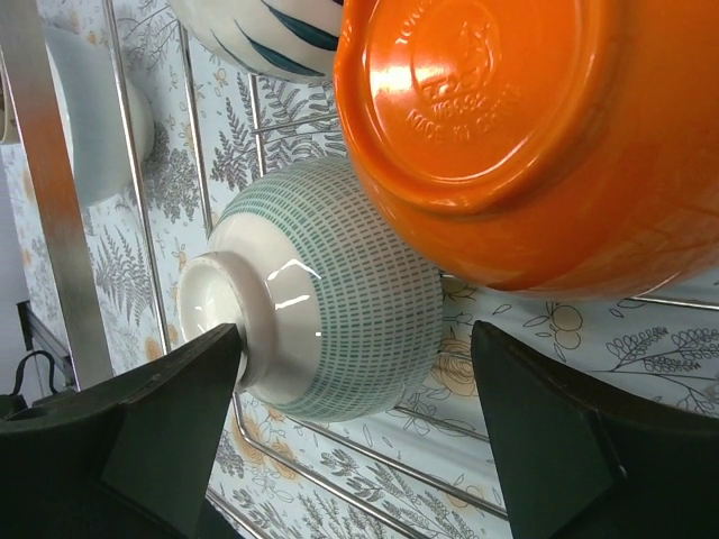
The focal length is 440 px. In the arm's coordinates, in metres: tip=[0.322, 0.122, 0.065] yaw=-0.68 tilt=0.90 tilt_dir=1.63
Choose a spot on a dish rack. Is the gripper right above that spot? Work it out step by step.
Dish rack: pixel (20, 30)
Where the gripper would land: (355, 331)
Error right in the image ~ -0.109 m
Error up in the image ~ 0.100 m
Image right, in the arm's axes = (cos(yaw), sin(yaw)) = (cos(-0.68), sin(-0.68)) = (0.778, -0.629)
Image up, in the arm's axes = (-sin(yaw), cos(yaw)) = (0.629, 0.778)
Move = error right * image right + error up * image up = -0.109 * (0.778, -0.629) + 0.100 * (0.629, 0.778) = (-0.022, 0.146) m
Target = tip + move = (0.322, 0.122) + (-0.022, 0.146) = (0.300, 0.268) m
Distance to move = sqrt((-0.022)**2 + 0.146**2) = 0.148 m
Lined up (within 0.02 m)? 0.148 >= 0.02, so no
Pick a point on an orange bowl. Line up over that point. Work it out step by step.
Orange bowl: pixel (533, 139)
Where the gripper would land: (355, 331)
Error right in the image ~ 0.065 m
Error up in the image ~ 0.060 m
Image right, in the arm's axes = (cos(yaw), sin(yaw)) = (cos(-0.68), sin(-0.68)) = (0.778, -0.629)
Image up, in the arm's axes = (-sin(yaw), cos(yaw)) = (0.629, 0.778)
Move = error right * image right + error up * image up = 0.065 * (0.778, -0.629) + 0.060 * (0.629, 0.778) = (0.088, 0.006) m
Target = tip + move = (0.322, 0.122) + (0.088, 0.006) = (0.410, 0.128) m
Distance to move = sqrt(0.088**2 + 0.006**2) = 0.088 m
Lined up before the move (within 0.02 m)? 0.088 >= 0.02, so no
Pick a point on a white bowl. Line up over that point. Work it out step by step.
White bowl: pixel (81, 64)
Where the gripper would land: (355, 331)
Error right in the image ~ -0.221 m
Error up in the image ~ 0.112 m
Image right, in the arm's axes = (cos(yaw), sin(yaw)) = (cos(-0.68), sin(-0.68)) = (0.778, -0.629)
Image up, in the arm's axes = (-sin(yaw), cos(yaw)) = (0.629, 0.778)
Move = error right * image right + error up * image up = -0.221 * (0.778, -0.629) + 0.112 * (0.629, 0.778) = (-0.101, 0.226) m
Target = tip + move = (0.322, 0.122) + (-0.101, 0.226) = (0.221, 0.348) m
Distance to move = sqrt((-0.101)**2 + 0.226**2) = 0.248 m
Lined up before the move (within 0.02 m)? 0.248 >= 0.02, so no
